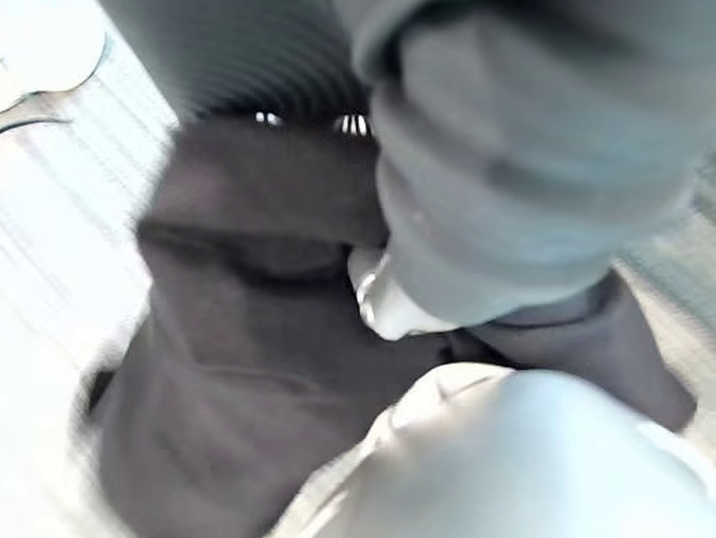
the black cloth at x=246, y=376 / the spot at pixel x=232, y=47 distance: 90 mm.
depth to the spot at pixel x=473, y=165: 69 mm.
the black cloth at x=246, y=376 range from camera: 128 mm.
